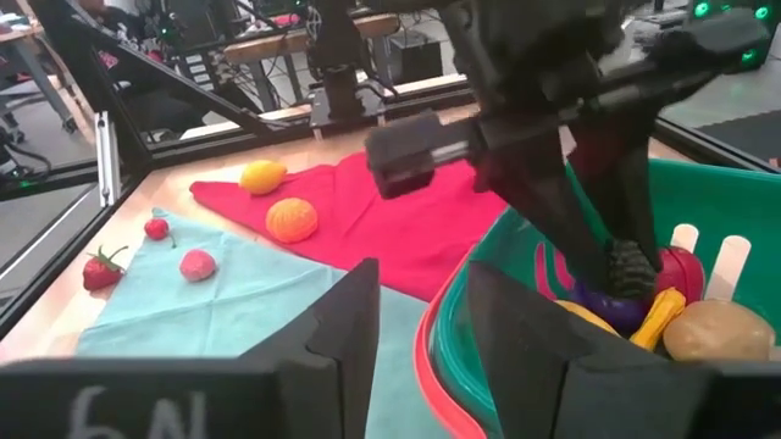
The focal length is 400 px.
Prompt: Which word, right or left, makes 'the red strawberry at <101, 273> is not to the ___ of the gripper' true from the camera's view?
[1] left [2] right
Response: 2

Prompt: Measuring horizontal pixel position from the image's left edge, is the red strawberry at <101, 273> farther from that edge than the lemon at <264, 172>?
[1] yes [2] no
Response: 2

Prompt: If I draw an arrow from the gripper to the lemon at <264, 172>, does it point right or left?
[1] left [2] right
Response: 1

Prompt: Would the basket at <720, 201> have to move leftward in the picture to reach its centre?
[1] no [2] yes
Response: 2

